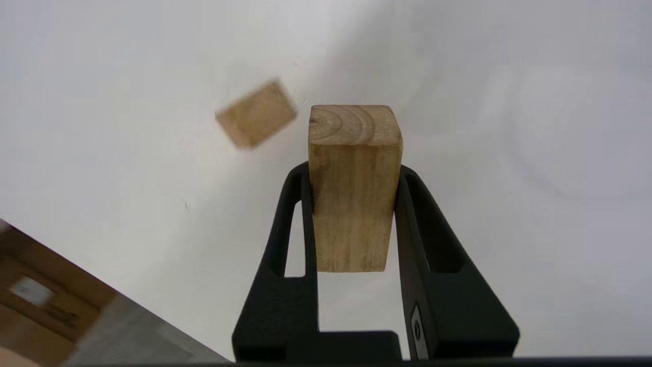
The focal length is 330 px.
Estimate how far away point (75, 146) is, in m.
0.24
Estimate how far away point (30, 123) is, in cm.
23.4
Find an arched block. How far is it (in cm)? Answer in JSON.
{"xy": [353, 188], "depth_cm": 10.9}
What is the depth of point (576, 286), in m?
0.23
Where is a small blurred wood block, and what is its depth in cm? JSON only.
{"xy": [256, 115], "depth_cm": 19.2}
